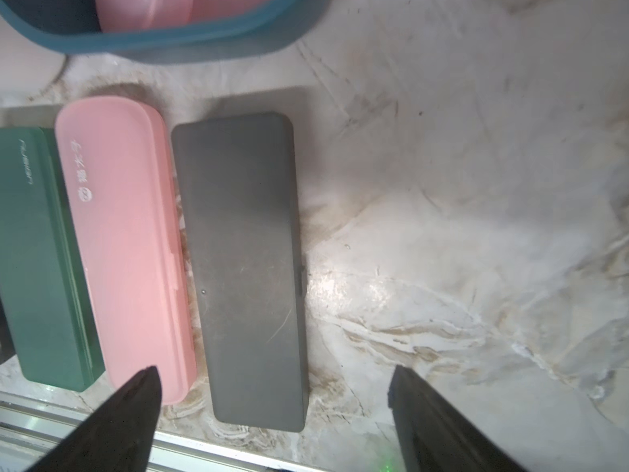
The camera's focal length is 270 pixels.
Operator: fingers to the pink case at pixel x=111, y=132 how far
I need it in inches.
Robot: 7 inches.
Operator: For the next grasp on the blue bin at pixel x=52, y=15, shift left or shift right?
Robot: Left.
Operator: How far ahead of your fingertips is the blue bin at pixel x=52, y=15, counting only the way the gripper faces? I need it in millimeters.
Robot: 111 millimeters.
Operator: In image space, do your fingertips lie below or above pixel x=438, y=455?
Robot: Above.
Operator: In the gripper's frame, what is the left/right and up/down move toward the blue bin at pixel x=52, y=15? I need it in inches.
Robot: Left by 5 inches, up by 5 inches.
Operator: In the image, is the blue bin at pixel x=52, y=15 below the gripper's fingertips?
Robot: No.
